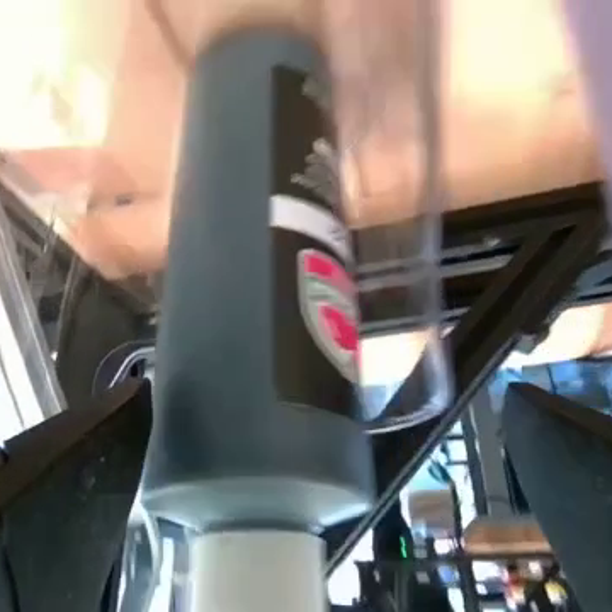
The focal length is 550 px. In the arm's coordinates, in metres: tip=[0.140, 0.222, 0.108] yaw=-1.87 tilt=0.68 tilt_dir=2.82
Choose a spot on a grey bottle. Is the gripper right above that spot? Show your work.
Grey bottle: pixel (257, 289)
Going straight down, the gripper lands at: (330, 401)
Offset right in the picture ≈ -0.015 m
Offset up in the picture ≈ 0.003 m
Picture right, in the arm's axes = (cos(yaw), sin(yaw)) = (cos(-1.87), sin(-1.87)) = (-0.295, -0.956)
Picture up, in the arm's axes = (-sin(yaw), cos(yaw)) = (0.956, -0.295)
Move = offset right × picture right + offset up × picture up = -0.015 × (-0.295, -0.956) + 0.003 × (0.956, -0.295) = (0.007, 0.013) m
Goal = tip + move = (0.140, 0.222) + (0.007, 0.013) = (0.147, 0.235) m
Length of the move = √(0.007² + 0.013²) = 0.015 m
Lined up (within 0.02 m)? 0.015 < 0.02, so yes
